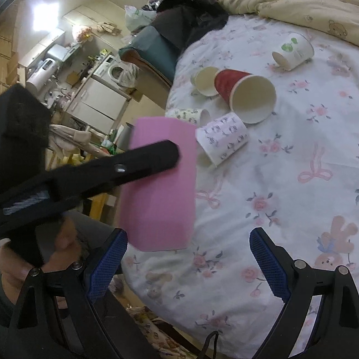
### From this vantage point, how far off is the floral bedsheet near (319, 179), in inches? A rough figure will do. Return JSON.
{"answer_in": 6}

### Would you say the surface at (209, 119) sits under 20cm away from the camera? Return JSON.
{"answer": false}

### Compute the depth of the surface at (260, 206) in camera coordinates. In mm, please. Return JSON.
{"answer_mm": 210}

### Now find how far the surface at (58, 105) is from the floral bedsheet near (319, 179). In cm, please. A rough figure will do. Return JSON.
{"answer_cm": 275}

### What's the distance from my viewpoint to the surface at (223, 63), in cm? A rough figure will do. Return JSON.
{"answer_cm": 38}

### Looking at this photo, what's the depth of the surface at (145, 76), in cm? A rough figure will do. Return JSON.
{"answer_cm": 75}

